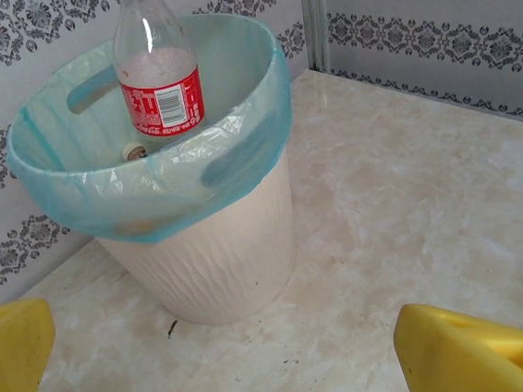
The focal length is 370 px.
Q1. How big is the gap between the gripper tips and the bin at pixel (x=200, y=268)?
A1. 27.0 centimetres

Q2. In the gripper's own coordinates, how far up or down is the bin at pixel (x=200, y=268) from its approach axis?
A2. down by 15.8 centimetres

